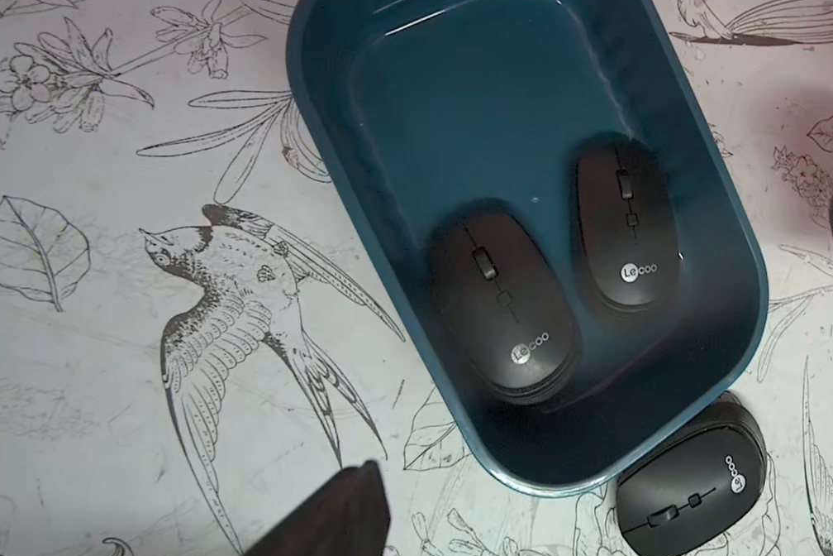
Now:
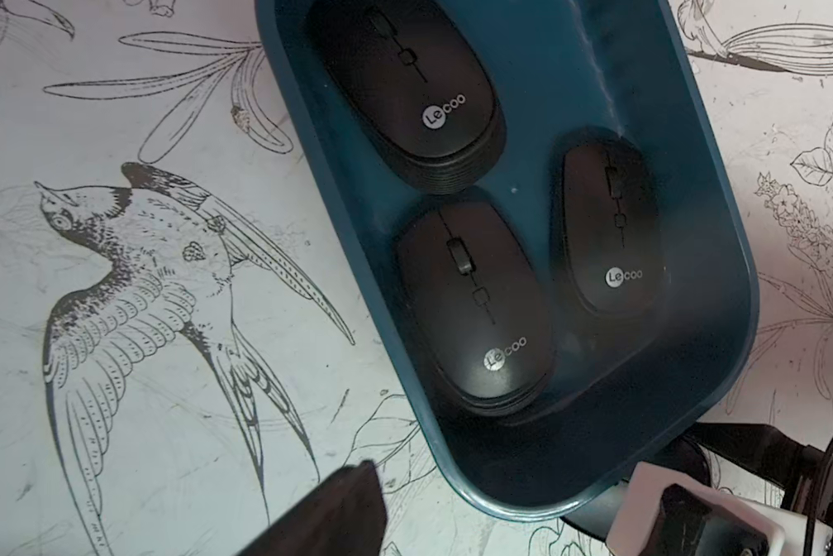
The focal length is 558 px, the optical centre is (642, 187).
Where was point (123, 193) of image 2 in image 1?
[206, 230]
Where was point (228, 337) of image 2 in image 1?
[300, 343]
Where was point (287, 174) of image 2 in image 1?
[334, 201]
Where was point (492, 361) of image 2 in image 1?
[519, 356]
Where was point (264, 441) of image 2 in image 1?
[338, 427]
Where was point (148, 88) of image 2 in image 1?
[215, 141]
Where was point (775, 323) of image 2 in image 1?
[803, 291]
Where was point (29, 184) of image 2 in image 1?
[135, 231]
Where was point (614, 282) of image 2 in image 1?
[629, 277]
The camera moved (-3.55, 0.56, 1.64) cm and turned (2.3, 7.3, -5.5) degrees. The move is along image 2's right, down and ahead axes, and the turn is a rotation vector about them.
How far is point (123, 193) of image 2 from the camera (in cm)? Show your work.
In image 1: (206, 230)
Lens distortion: small
With the camera's turn undone = (206, 230) rotated by (-2.3, -7.3, 5.5) degrees = (73, 208)
Shift in x = 73 - 123 = -50 px
Pixels from centre = 73 - 642 = -569 px
Depth = (focal length * move right - pixels from centre * move ahead) / shift = (558 * (-3.55) - (-569) * 1.64) / (-50) = (-1980.9 - (-933.16)) / (-50) = -1047.74 / (-50) = 21.0 cm
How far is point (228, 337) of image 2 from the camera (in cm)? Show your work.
In image 1: (300, 343)
Lens distortion: small, but non-square pixels can throw off triangulation
Depth by eye ≈ 23.1 cm
